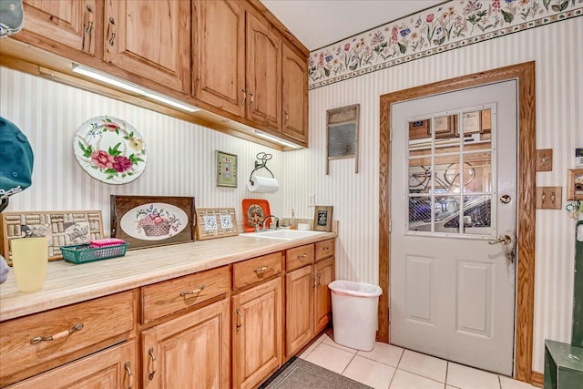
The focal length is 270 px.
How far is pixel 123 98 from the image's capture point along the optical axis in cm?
155

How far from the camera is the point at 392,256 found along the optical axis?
2.27 metres

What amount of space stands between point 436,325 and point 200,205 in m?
2.04

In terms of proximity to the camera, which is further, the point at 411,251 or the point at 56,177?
the point at 411,251

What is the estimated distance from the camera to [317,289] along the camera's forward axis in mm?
2215

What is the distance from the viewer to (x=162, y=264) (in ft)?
3.89

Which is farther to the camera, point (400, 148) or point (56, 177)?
point (400, 148)

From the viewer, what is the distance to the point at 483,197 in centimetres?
194

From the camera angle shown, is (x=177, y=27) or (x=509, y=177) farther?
(x=509, y=177)

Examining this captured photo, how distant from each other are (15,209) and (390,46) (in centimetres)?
271

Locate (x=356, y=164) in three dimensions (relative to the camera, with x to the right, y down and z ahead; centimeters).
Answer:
(60, -27, 244)

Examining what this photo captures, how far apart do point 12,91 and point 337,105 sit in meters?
2.23

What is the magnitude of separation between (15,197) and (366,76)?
8.27 feet

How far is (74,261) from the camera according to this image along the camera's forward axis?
46.1 inches

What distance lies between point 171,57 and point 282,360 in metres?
1.99

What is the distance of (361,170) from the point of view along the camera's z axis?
2.43 metres

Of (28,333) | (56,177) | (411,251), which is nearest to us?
(28,333)

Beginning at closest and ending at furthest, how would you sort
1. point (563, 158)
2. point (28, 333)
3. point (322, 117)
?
point (28, 333) < point (563, 158) < point (322, 117)

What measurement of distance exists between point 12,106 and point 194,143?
3.11 ft

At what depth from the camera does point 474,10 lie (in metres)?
1.96

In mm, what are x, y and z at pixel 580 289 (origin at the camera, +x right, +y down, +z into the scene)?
(1728, 566, 1593)

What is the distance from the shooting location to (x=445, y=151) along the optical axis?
2.08 meters

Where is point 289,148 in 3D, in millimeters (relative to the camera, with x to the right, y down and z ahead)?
(-24, -483, 2830)
